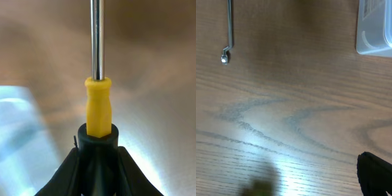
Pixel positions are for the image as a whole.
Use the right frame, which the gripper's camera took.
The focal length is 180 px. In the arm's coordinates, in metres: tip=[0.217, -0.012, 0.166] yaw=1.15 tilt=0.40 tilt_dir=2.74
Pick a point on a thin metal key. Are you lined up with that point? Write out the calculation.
Thin metal key: pixel (230, 30)
Going straight down, the gripper lands at: (272, 114)
Error right in the image ≈ -0.064 m
Error up in the image ≈ 0.125 m
Image right, in the arm's axes = (cos(yaw), sin(yaw)) = (cos(1.15), sin(1.15)) = (0.408, 0.913)
Image up, in the arm's axes = (-sin(yaw), cos(yaw)) = (-0.913, 0.408)
Move = error right × image right + error up × image up = -0.064 × (0.408, 0.913) + 0.125 × (-0.913, 0.408) = (-0.140, -0.007) m
New position = tip + move = (0.217, -0.012) + (-0.140, -0.007) = (0.077, -0.019) m
Distance to move = √((-0.140)² + (-0.007)²) = 0.140 m
Lined up (within 0.02 m)? 0.140 ≥ 0.02, so no
